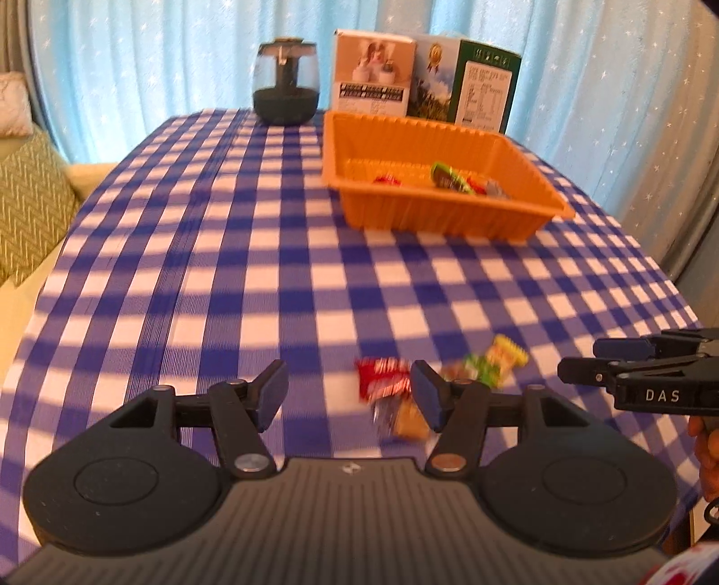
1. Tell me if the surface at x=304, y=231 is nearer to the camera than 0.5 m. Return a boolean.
true
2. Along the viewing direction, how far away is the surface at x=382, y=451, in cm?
18.2 cm, roughly.
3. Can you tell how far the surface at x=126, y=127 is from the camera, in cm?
I'd say 84.5 cm.
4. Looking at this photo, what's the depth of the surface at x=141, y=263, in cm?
27.2 cm, roughly.
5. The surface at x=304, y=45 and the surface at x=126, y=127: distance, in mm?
Straight line: 767 mm.
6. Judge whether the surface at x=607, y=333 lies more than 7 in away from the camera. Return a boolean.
true
